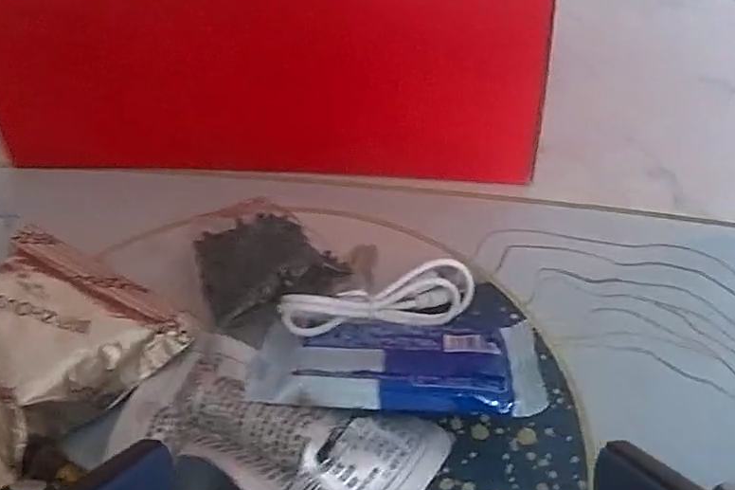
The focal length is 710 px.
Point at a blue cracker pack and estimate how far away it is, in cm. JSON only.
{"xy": [468, 365], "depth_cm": 23.7}
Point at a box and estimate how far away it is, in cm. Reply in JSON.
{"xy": [389, 45], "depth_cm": 27.8}
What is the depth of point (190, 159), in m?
0.339
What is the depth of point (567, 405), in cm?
25.1
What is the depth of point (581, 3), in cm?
46.8
